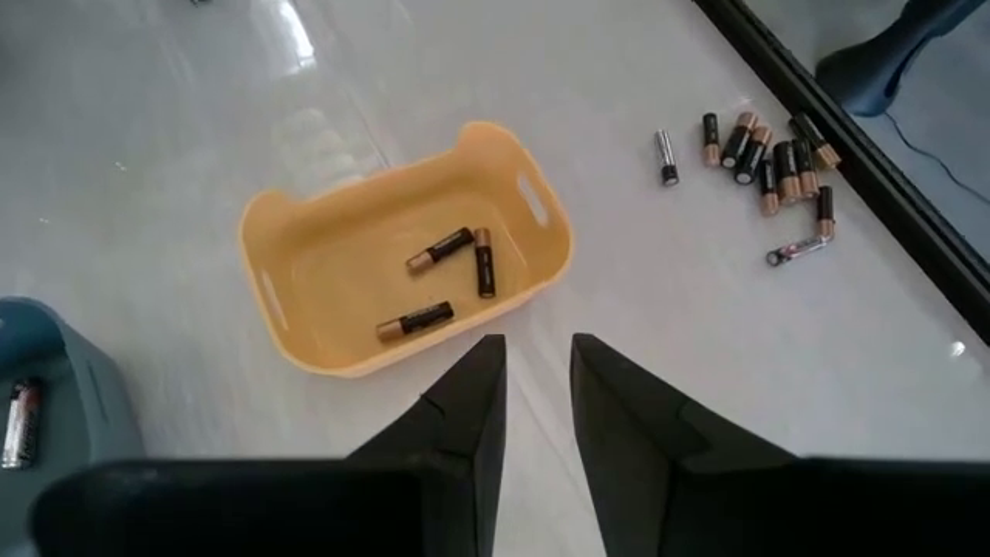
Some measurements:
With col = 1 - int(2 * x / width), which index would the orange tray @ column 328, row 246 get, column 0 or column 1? column 1
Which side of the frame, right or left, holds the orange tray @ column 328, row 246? left
